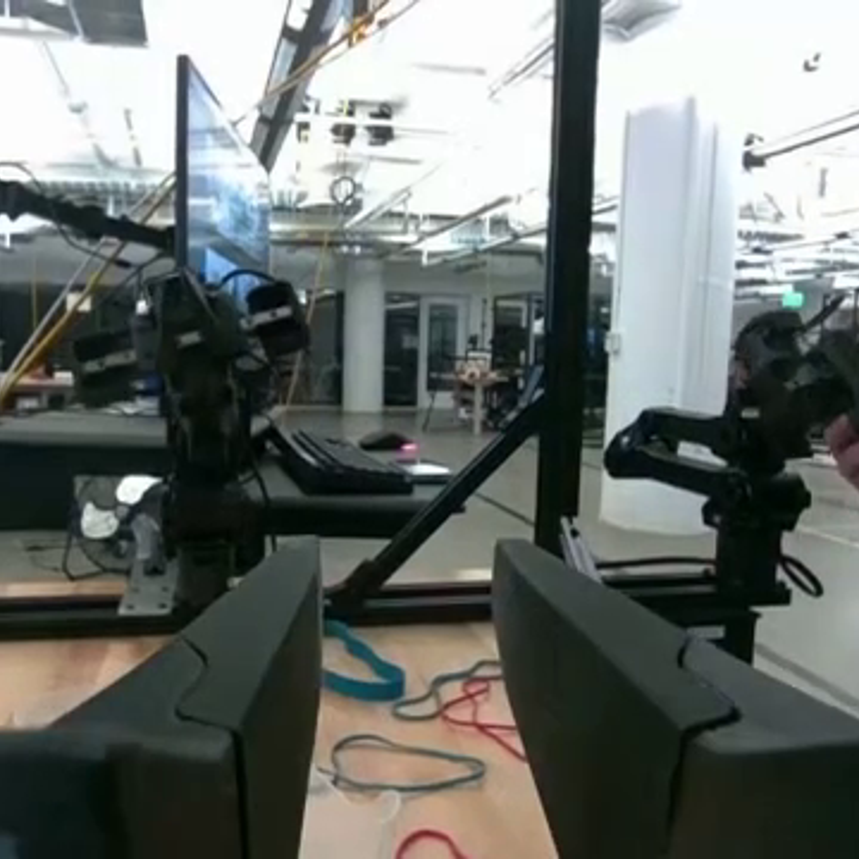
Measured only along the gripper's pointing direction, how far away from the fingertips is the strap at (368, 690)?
roughly 0.300 meters
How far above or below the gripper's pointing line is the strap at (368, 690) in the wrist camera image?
down: 0.256 meters
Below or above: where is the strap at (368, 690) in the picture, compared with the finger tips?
below
